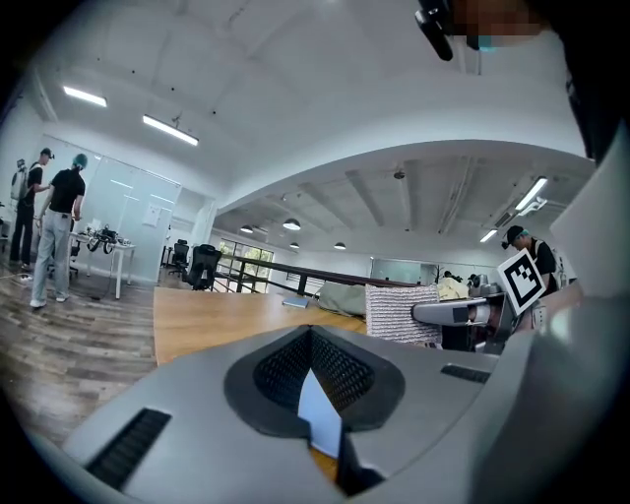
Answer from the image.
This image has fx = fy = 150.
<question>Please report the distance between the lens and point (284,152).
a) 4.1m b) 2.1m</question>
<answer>b) 2.1m</answer>
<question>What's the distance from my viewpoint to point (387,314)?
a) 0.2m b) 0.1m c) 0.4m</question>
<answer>a) 0.2m</answer>
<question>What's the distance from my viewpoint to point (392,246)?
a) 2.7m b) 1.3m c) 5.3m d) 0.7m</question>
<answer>c) 5.3m</answer>
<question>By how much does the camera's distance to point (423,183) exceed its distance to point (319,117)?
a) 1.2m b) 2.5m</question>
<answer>a) 1.2m</answer>
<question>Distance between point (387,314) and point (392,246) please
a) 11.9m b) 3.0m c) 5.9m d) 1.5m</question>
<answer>c) 5.9m</answer>
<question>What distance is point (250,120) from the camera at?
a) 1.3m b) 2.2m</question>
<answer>b) 2.2m</answer>
